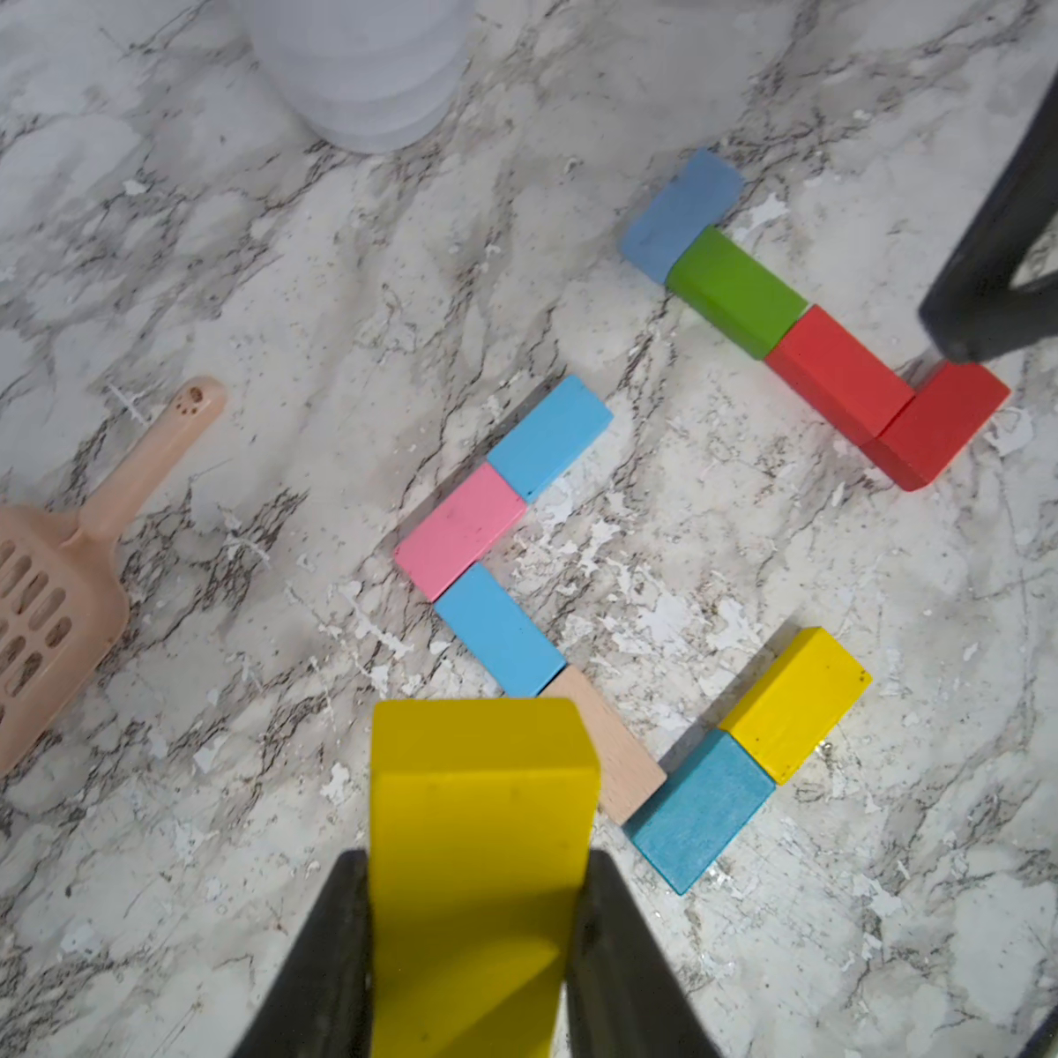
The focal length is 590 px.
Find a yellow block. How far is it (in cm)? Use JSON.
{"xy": [485, 773], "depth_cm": 7.3}
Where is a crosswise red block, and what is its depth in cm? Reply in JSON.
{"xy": [961, 394], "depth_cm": 27.6}
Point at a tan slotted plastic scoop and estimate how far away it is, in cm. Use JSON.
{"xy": [9, 611], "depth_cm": 26.1}
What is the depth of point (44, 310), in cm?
30.9
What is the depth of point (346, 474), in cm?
29.2
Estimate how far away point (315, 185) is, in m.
0.317
